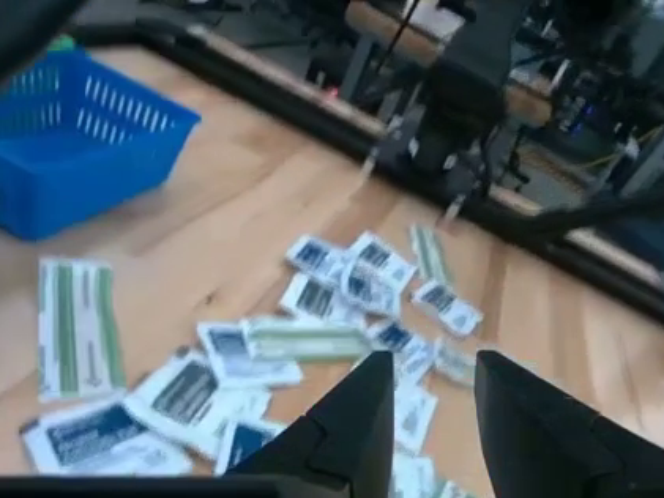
Q1. If I widen the canvas only on the side opposite where the narrow green-striped strip at column 106, row 300 lies relative to the gripper, do I extend the right or left edge?
A) left
B) right
A1. B)

Q2. Which way should the narrow green-striped strip at column 106, row 300 slide to reach the farther side edge of the photo, right or left?
A) left
B) right
A2. B)

Q3. To drag the blue bin at column 70, row 142 toward the middle of the image, which side of it do you hold, left or right?
A) right
B) left
A3. A)

Q4. If someone looks at a mirrored copy of this photo, which side, left or right, should they search for the blue bin at column 70, row 142?
A) right
B) left
A4. A)

